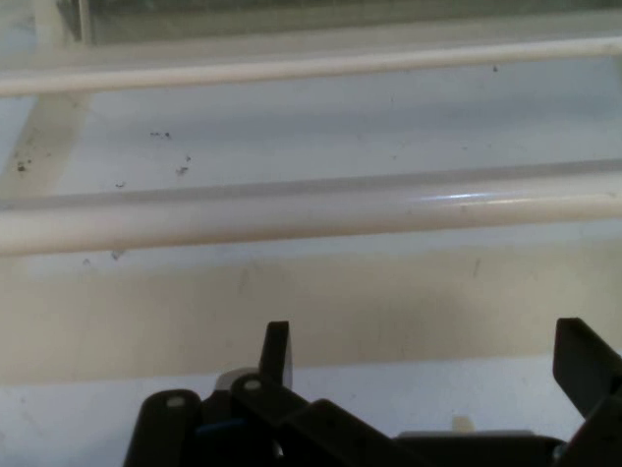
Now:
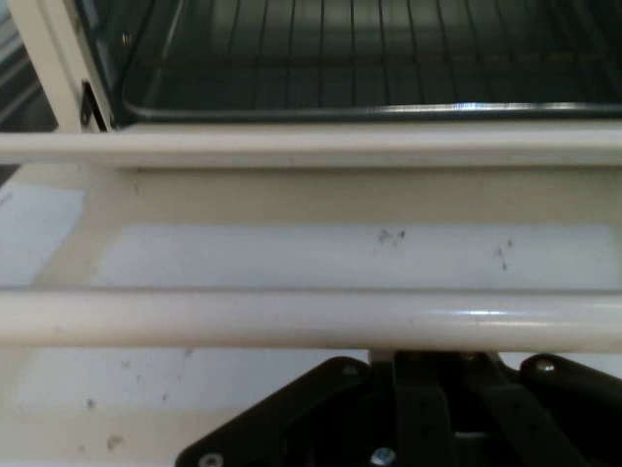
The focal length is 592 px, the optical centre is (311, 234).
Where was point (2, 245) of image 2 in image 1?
out of view
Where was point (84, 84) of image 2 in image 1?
out of view
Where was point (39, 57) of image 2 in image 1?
out of view
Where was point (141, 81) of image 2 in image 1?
out of view
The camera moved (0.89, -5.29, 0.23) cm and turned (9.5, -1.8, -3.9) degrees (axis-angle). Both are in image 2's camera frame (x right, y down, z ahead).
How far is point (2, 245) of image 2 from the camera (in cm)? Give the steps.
Match in image 1: out of view, so can't triangulate
Depth by eye ≈ 40.9 cm
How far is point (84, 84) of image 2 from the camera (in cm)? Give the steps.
Match in image 1: out of view, so can't triangulate
Depth by eye ≈ 37.6 cm
